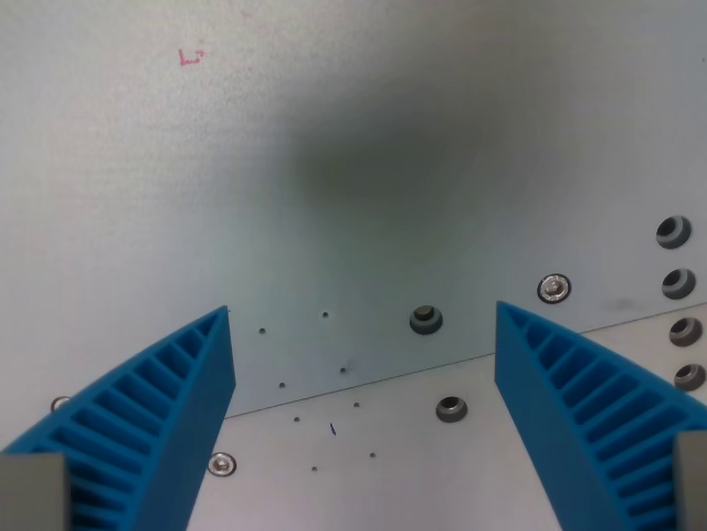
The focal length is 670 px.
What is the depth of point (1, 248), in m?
0.348
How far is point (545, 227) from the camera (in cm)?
34.9
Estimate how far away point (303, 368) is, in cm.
38.3
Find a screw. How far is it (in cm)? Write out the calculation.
Position in the image: (554, 289)
Opposite edges: (538, 288), (570, 288)
Size in pixels = 570 - 538 = 32 px
Real size: about 1.7 cm
Depth = focal length * real size / size in pixels = 670 * 1.7 / 32 = 35.6 cm
